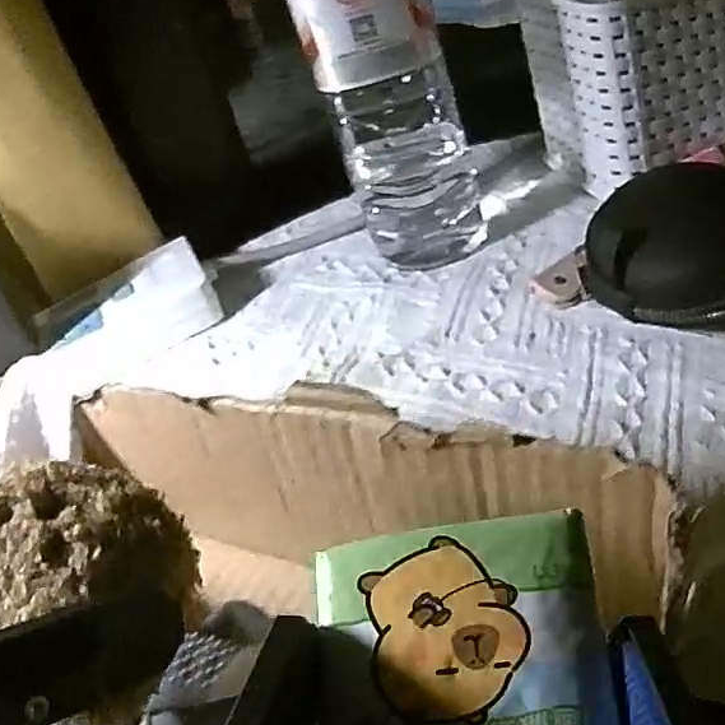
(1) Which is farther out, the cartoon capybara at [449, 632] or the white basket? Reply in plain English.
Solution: Out of the cartoon capybara at [449, 632] and the white basket, the one further from the camera is the white basket.
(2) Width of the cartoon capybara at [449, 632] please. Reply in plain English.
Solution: From the image, the width of the cartoon capybara at [449, 632] is estimated at 2.2 centimetres.
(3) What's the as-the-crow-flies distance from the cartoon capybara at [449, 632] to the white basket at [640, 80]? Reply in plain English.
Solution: A string stretched from the cartoon capybara at [449, 632] to the white basket at [640, 80] would measure 31.5 centimetres.
